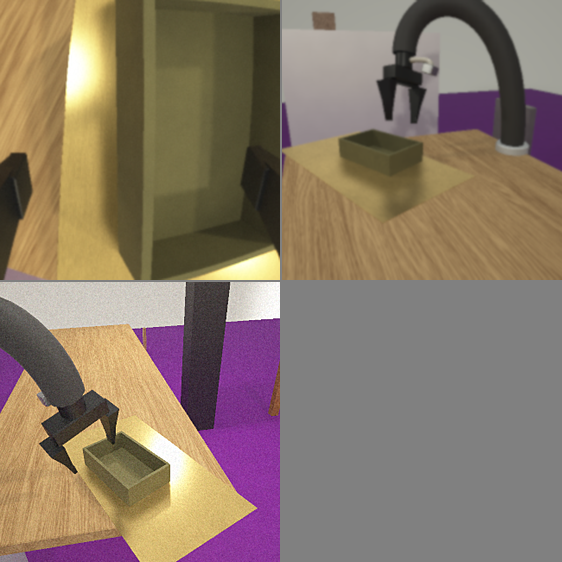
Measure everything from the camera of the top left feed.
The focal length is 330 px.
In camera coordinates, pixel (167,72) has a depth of 222 mm.
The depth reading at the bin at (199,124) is 242 mm.
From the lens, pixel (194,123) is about 240 mm away.
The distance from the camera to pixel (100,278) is 251 mm.
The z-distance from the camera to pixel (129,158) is 202 mm.
